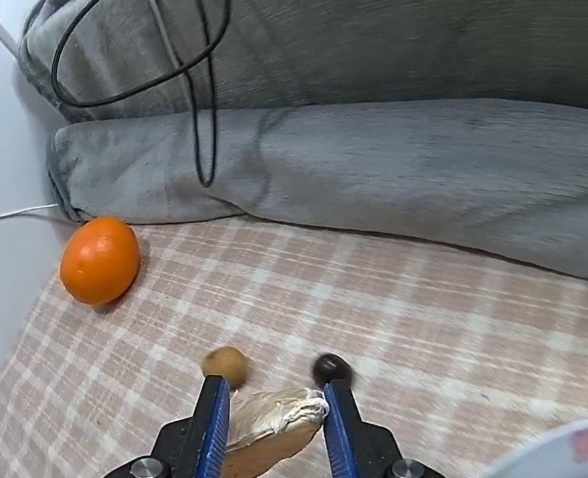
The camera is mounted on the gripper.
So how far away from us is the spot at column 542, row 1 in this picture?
Roughly 5.6 inches.

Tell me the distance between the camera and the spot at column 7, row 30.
Roughly 12.7 inches.

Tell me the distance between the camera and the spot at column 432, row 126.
Roughly 8.3 inches.

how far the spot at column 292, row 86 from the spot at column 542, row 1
Roughly 6.7 inches.

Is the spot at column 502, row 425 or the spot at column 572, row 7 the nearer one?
The spot at column 572, row 7.

